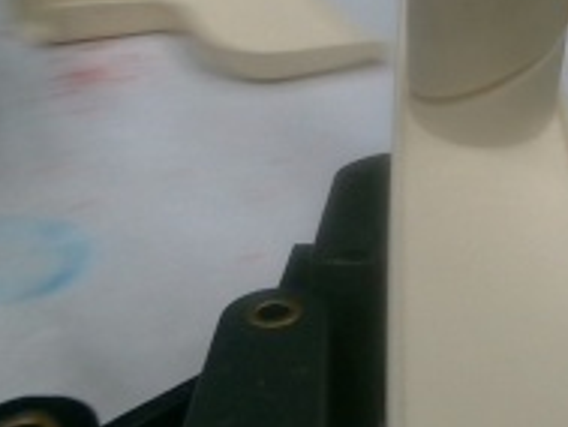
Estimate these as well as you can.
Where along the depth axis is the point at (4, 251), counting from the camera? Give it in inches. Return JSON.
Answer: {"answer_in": 10.3}
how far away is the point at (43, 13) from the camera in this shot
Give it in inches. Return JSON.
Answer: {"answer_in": 14.7}
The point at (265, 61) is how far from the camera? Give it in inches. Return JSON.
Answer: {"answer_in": 13.8}
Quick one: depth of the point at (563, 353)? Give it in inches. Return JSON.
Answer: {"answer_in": 2.7}
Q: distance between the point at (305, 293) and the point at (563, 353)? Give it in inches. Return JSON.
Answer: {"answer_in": 1.2}
